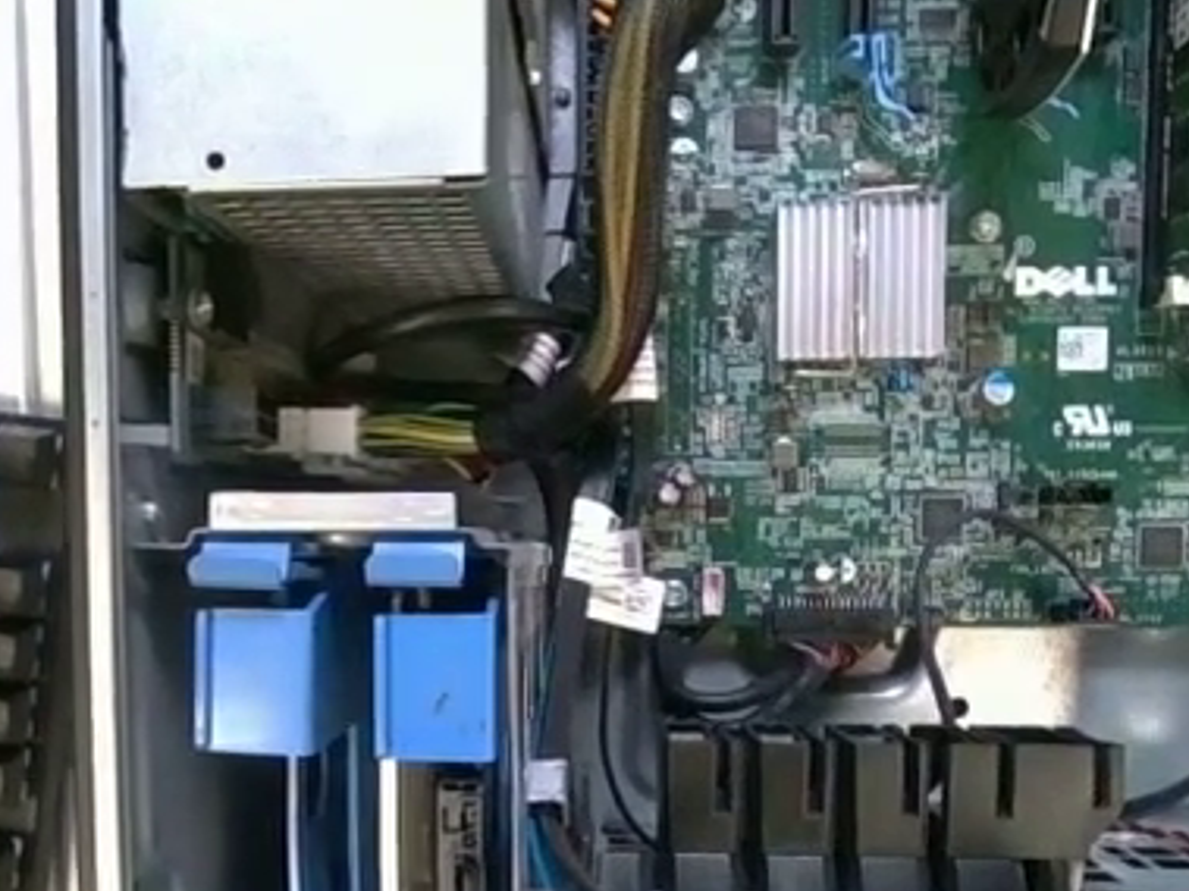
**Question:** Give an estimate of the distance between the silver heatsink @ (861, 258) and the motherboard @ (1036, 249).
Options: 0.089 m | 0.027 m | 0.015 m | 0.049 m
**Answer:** 0.049 m

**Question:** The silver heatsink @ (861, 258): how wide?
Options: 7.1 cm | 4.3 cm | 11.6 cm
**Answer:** 4.3 cm

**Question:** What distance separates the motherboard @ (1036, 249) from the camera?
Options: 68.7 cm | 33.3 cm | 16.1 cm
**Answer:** 33.3 cm

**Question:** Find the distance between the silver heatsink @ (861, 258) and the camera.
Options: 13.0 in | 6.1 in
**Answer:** 13.0 in

